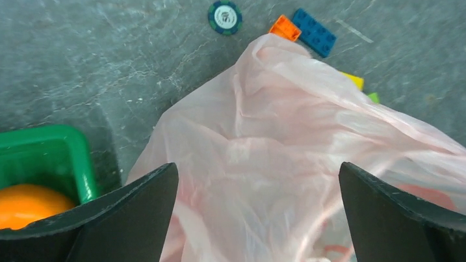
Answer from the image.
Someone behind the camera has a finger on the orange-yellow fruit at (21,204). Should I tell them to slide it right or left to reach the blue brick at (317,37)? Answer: Right
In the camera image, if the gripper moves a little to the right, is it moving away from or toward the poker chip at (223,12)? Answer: Away from
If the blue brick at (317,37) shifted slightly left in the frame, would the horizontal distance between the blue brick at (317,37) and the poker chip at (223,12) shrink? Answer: Yes
